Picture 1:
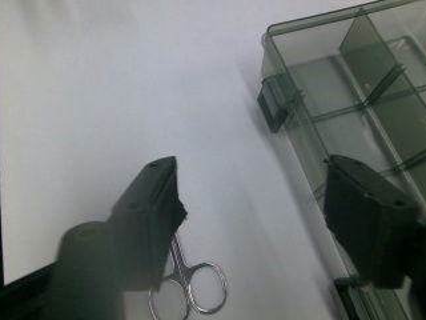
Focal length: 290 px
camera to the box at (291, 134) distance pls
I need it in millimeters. 173 millimeters from the camera.
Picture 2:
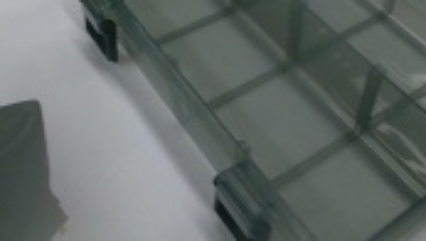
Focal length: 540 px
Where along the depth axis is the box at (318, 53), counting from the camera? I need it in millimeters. It's about 228 millimeters away.
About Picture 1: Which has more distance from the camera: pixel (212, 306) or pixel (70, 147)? Pixel (70, 147) is deeper.
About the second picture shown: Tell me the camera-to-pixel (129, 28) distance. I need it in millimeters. Roughly 225 millimeters.
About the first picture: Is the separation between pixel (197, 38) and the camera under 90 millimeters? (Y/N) N
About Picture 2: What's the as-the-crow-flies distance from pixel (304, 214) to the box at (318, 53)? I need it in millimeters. Roughly 70 millimeters.
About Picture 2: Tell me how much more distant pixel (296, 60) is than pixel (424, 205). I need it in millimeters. Pixel (296, 60) is 83 millimeters farther back.
